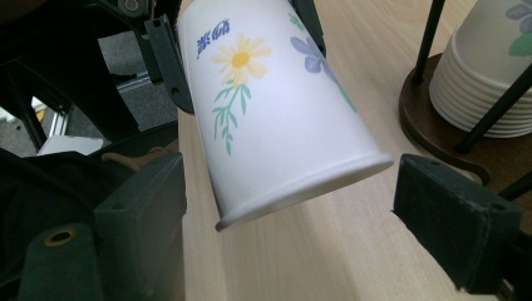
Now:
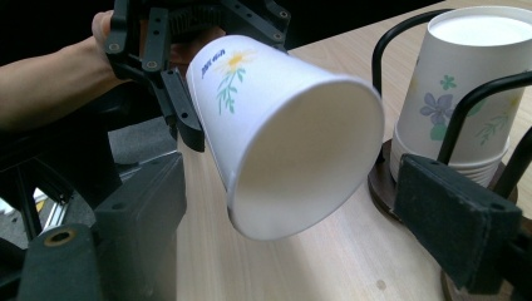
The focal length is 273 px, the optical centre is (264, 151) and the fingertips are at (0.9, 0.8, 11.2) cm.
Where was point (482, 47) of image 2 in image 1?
out of view
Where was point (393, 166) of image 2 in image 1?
[435, 89]
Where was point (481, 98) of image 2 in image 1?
out of view
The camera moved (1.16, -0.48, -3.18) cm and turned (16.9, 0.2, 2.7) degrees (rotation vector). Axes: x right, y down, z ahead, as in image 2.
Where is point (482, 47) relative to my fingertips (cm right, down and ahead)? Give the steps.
Match in image 1: out of view, so can't triangulate
Estimated depth ≈ 13.5 cm
Right of the camera = (x − centre x) × depth ÷ focal length = (482 − 264) × 13.5 ÷ 273 = 10.8 cm
Down from the camera = (y − centre y) × depth ÷ focal length = (47 − 151) × 13.5 ÷ 273 = -5.1 cm
Offset = (right, down, depth) − fingertips = (10.8, -5.1, 13.5) − (0.9, 0.8, 11.2) = (9.9, -5.9, 2.3) cm
Between the fingers? no
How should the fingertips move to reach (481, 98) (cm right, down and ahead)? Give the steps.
Match in image 1: out of view, so can't triangulate
Estimated depth ≈ 12.7 cm
Right of the camera = (x − centre x) × depth ÷ focal length = (481 − 264) × 12.7 ÷ 273 = 10.1 cm
Down from the camera = (y − centre y) × depth ÷ focal length = (98 − 151) × 12.7 ÷ 273 = -2.5 cm
Offset = (right, down, depth) − fingertips = (10.1, -2.5, 12.7) − (0.9, 0.8, 11.2) = (9.2, -3.3, 1.5) cm
Between the fingers? no
